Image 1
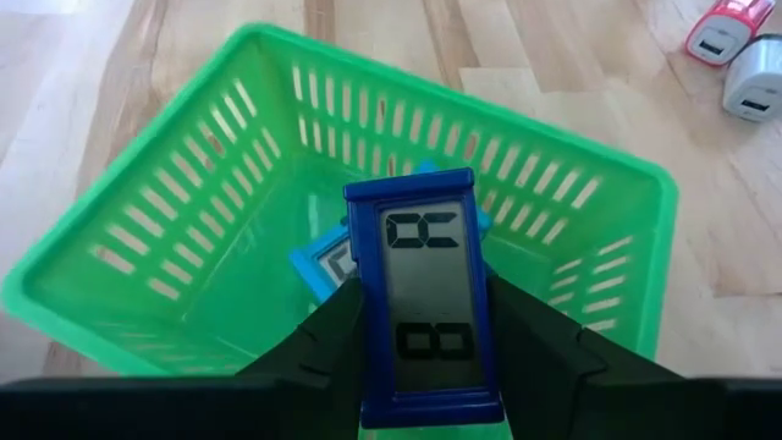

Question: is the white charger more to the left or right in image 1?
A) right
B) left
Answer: A) right

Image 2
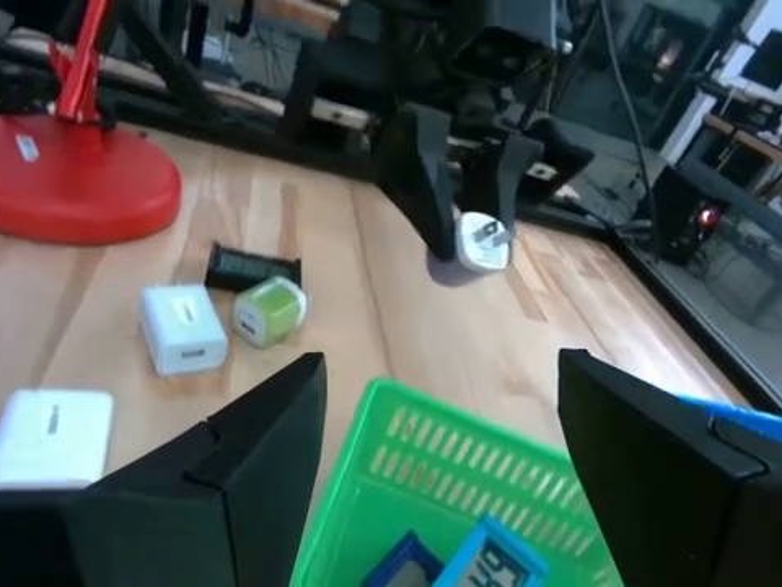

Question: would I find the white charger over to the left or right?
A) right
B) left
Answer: B) left

